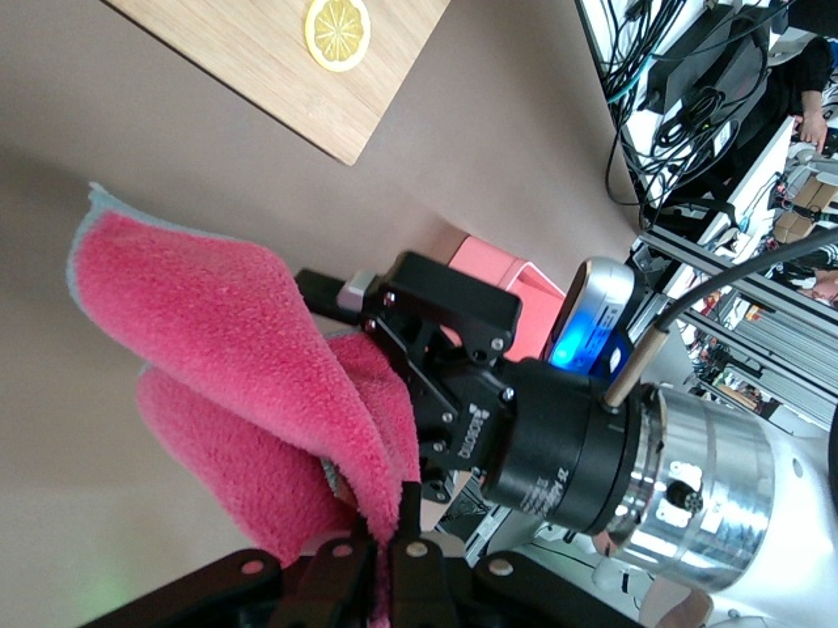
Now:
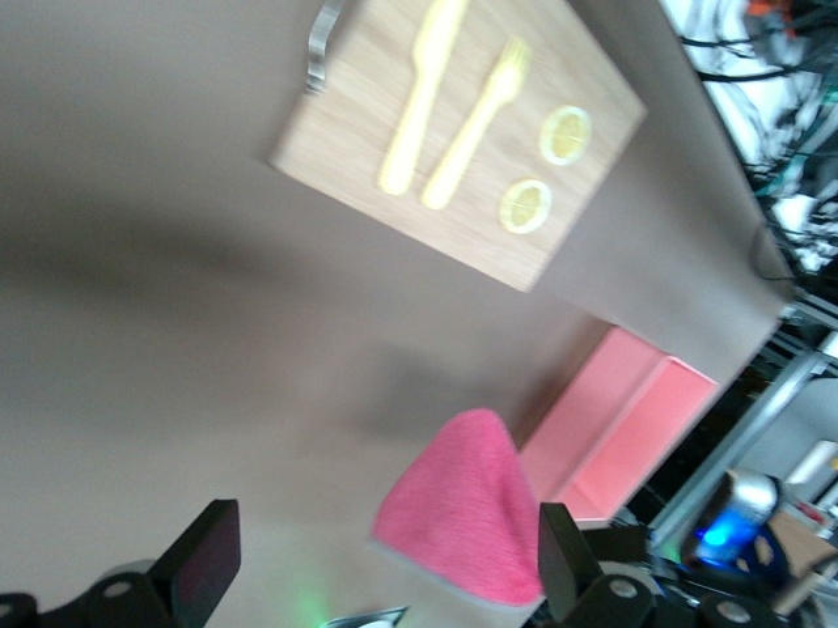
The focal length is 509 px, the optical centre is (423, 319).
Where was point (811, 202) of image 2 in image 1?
[659, 121]
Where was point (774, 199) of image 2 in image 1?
[625, 110]
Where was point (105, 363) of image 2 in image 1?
out of view
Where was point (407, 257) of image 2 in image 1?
[163, 75]
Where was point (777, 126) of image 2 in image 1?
[627, 15]
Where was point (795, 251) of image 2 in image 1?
[645, 179]
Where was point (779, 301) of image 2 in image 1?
[629, 230]
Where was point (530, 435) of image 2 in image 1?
hidden
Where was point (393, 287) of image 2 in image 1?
[146, 121]
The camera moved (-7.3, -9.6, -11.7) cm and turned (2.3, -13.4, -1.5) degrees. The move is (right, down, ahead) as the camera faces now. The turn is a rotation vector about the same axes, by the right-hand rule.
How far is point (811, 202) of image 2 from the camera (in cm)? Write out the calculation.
Match in image 1: (659, 121)
Lens distortion: small
Corrected for the turn = (659, 121) rotated by (-2.3, 13.4, 1.5) degrees = (825, 124)
Disparity in y = 124 − 202 = -78 px
Pixels from centre = 124 − 319 = -195 px
Depth = (focal length × move down − pixels from centre × move ahead) / disparity = (509 × (-9.6) − (-195) × (-11.7)) / (-78) = (-4886.4 − 2281.5) / (-78) = -7167.9 / (-78) = 91.9 cm
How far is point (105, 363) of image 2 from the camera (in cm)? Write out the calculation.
Match in image 1: out of view, so can't triangulate
Depth by eye ≈ 40.0 cm
